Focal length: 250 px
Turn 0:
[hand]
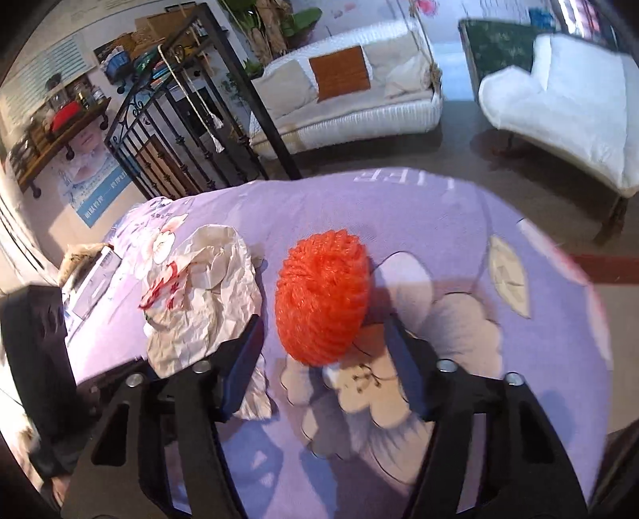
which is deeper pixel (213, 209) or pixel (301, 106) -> pixel (301, 106)
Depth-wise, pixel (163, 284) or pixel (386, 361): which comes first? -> pixel (386, 361)
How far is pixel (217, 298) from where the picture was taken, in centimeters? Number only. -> 17.3
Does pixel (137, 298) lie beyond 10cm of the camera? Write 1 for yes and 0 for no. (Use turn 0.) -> 1
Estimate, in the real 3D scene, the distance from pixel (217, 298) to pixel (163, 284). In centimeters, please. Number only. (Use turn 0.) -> 4.6
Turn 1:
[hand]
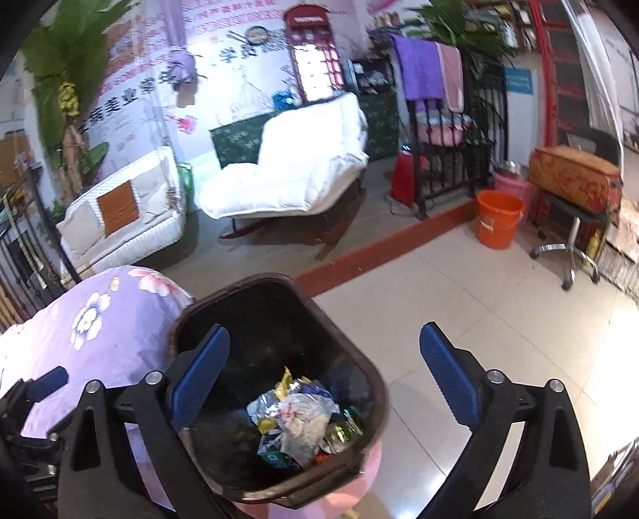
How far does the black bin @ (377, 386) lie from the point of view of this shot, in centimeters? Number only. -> 20.2
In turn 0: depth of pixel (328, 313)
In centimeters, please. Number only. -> 10.8
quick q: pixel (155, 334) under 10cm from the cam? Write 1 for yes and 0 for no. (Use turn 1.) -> 0
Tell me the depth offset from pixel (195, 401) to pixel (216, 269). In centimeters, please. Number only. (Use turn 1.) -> 124.0
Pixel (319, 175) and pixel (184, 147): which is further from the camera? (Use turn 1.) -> pixel (184, 147)
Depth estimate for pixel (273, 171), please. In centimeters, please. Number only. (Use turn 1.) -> 141.1
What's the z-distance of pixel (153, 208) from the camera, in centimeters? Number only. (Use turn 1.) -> 126.1
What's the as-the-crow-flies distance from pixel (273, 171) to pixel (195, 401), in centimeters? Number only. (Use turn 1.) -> 147.8
